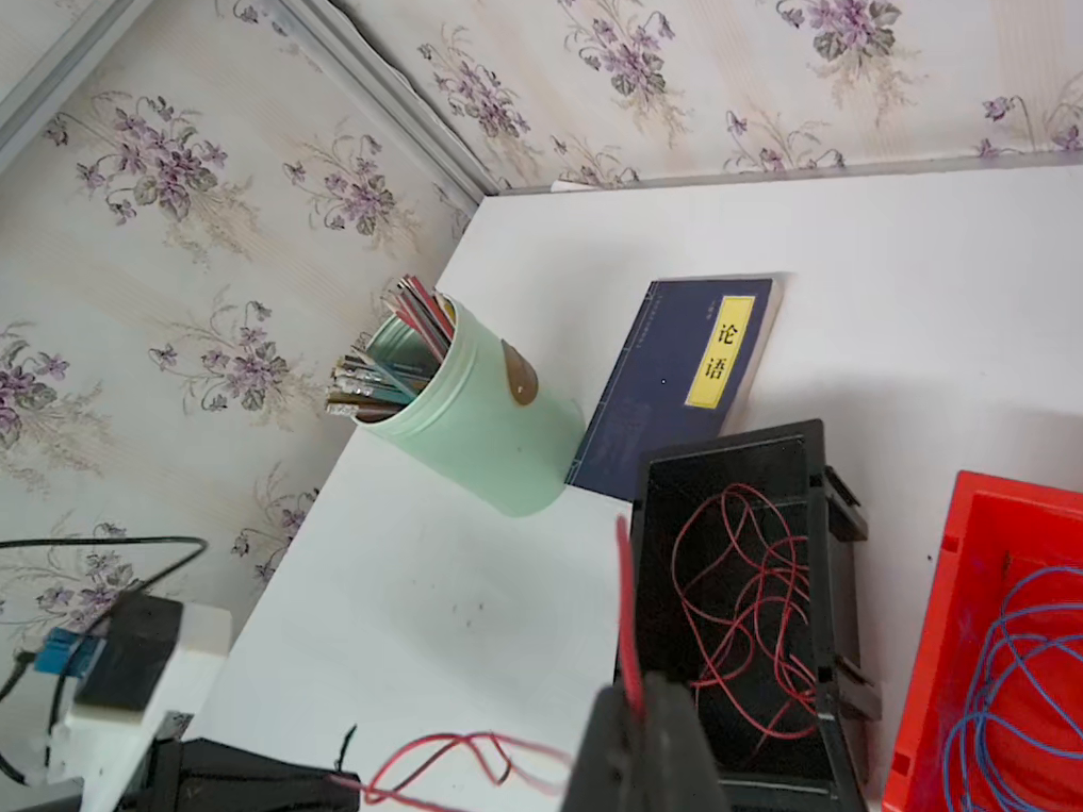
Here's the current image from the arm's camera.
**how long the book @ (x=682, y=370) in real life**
18.4 centimetres

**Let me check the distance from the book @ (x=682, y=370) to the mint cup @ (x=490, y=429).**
15.3 centimetres

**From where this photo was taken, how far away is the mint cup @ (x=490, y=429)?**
51.7 centimetres

